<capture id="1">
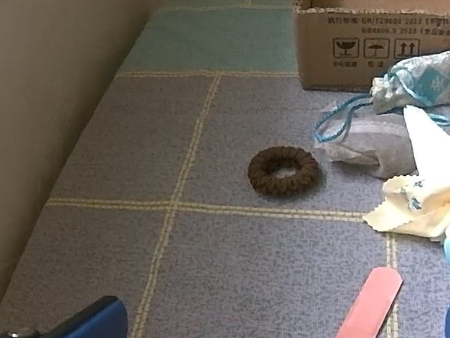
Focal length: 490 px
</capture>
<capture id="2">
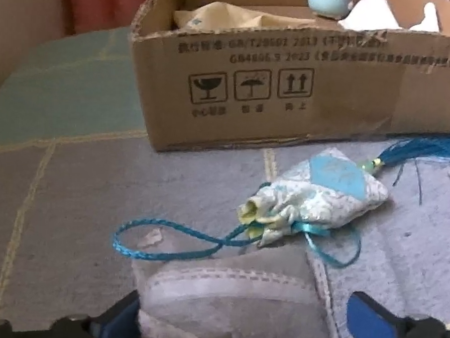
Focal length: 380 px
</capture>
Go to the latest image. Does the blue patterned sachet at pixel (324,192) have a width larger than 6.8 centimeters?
Nope
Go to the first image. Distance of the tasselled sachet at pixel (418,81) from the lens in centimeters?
About 36.5 centimeters
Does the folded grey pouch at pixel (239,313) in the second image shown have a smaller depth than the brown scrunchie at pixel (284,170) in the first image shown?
Yep
